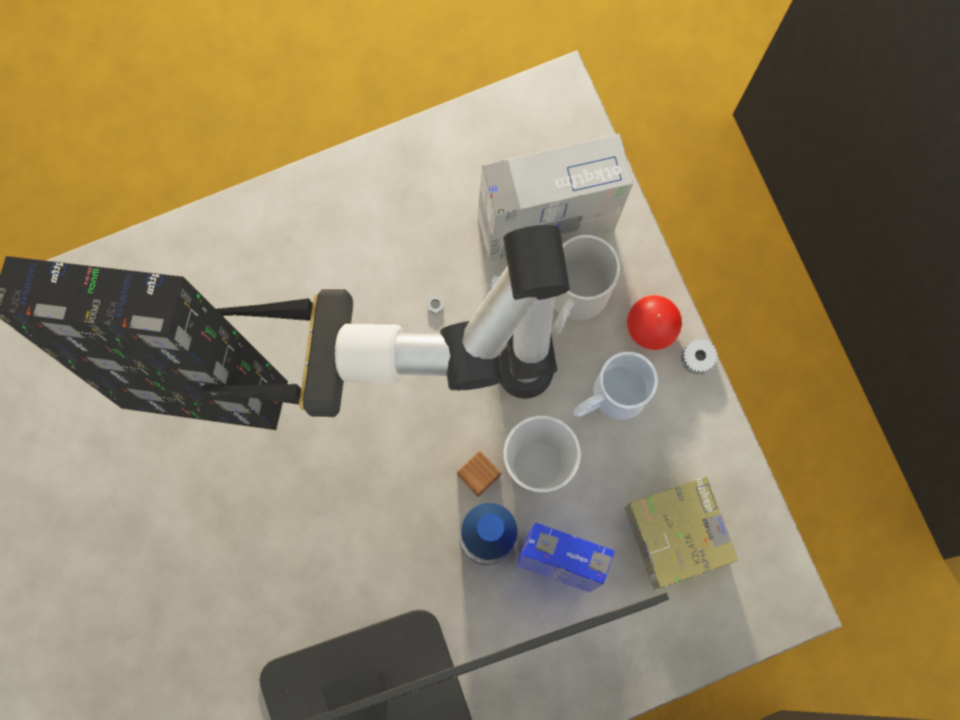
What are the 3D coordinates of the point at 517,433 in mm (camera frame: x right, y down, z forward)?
(43, 85, 1936)

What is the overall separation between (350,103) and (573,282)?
85.5cm

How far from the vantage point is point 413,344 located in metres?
1.576

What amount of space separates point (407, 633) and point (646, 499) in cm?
32.0

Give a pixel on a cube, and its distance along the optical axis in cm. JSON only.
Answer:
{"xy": [478, 473], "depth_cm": 196.8}

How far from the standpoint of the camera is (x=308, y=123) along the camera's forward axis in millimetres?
2758

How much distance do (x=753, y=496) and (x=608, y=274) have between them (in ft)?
1.046

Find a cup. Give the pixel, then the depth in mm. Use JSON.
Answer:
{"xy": [542, 454], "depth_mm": 2008}

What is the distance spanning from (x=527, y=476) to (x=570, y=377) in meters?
0.133

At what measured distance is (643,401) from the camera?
2.024 meters

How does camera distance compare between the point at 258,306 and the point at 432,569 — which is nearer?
the point at 258,306

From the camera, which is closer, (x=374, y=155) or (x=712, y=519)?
(x=712, y=519)

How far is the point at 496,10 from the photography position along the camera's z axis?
280.5 cm

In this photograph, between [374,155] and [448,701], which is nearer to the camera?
[448,701]

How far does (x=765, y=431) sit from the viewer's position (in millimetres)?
2681

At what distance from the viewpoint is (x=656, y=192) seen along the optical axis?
275.2 centimetres

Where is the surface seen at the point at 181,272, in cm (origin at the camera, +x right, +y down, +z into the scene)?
(-36.4, -10.7, 204.2)

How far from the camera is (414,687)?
149.3 cm

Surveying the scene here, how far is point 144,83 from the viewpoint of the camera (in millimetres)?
2763
